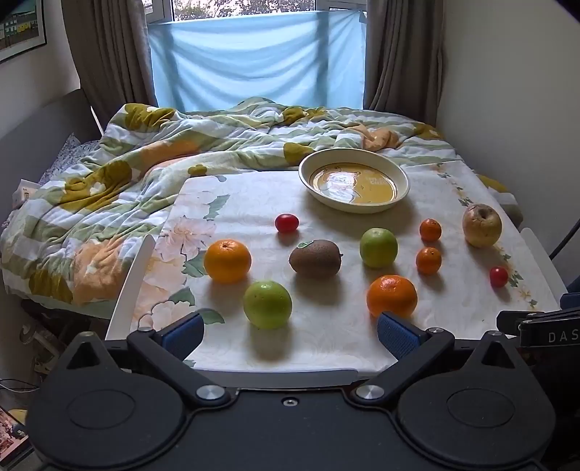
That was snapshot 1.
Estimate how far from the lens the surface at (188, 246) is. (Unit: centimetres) I'd estimate 37.8 cm.
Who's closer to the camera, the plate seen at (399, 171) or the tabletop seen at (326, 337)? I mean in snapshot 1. The tabletop is closer to the camera.
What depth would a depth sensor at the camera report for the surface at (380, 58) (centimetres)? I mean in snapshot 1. Looks like 114.2 cm.
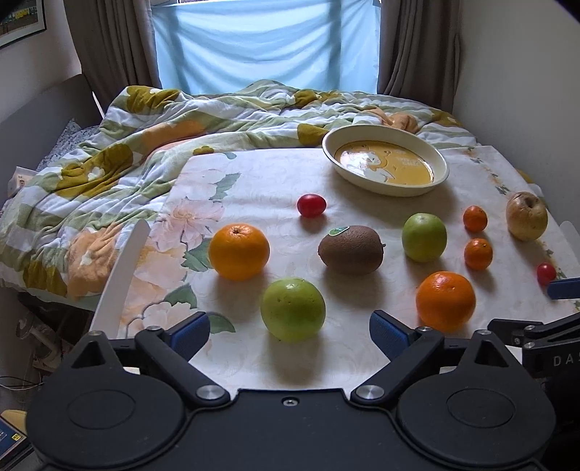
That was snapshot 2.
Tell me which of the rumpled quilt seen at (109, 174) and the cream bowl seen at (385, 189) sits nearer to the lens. The cream bowl is closer to the camera.
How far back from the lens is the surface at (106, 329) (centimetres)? Close to 20.1 cm.
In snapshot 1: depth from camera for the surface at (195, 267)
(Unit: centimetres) Maybe 35.0 cm.
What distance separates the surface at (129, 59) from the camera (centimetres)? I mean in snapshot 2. The camera is 95.6 cm from the surface at (129, 59).
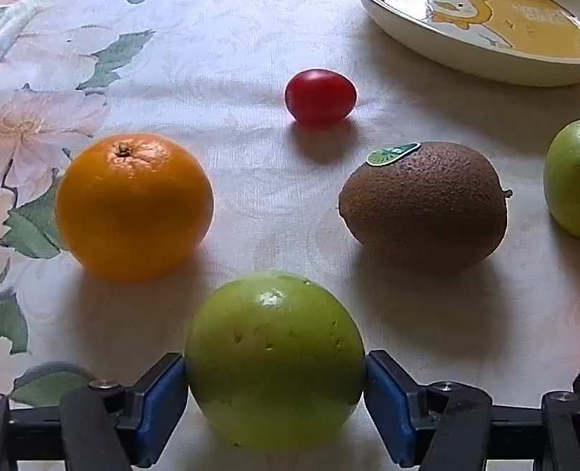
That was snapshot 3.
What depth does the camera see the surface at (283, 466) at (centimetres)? About 15.3 cm from the camera.
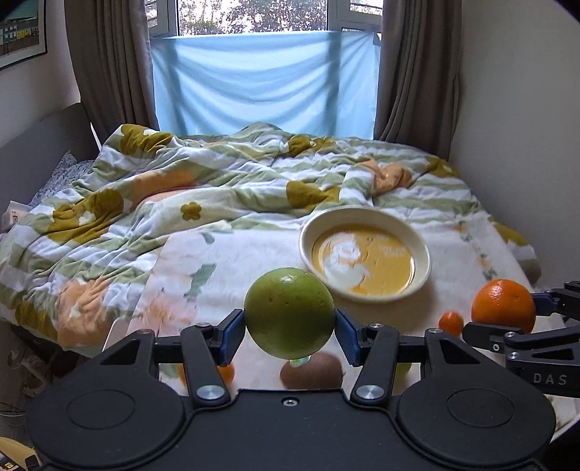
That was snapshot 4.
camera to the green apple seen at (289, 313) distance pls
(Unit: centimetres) Close to 12.3 cm.
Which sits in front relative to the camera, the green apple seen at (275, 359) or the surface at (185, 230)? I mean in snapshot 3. Going with the green apple seen at (275, 359).
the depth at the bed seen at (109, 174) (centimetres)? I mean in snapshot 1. I'd estimate 82.1 cm.
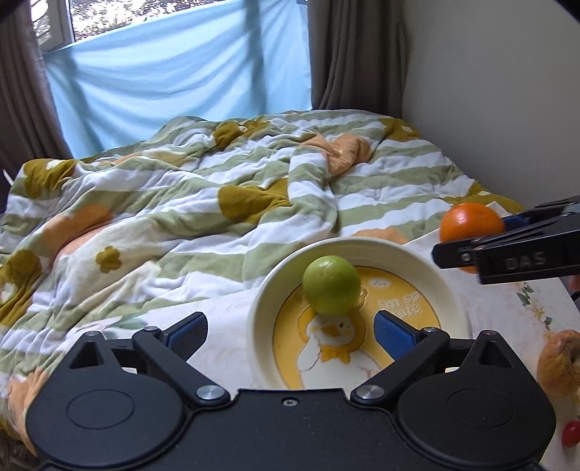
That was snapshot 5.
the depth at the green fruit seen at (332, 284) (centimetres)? Around 21.7 cm.
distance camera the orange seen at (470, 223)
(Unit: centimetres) Looks like 16.0 cm.
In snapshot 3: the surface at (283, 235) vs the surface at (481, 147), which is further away The surface at (481, 147), by depth.
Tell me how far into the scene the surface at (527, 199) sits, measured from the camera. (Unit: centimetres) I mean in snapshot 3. Roughly 22.4 cm.
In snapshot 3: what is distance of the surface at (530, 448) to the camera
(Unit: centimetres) 9.1 cm.
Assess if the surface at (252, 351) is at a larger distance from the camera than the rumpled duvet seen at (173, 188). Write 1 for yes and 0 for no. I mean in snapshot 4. 0
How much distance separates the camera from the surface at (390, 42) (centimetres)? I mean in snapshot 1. The surface at (390, 42) sits about 102.9 cm away.
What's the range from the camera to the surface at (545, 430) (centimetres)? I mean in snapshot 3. Somewhere near 8.6 cm.
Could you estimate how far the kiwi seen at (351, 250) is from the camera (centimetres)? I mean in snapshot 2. I'd estimate 24.1 cm.
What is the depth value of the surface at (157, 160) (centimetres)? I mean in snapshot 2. 73.6 cm, roughly.
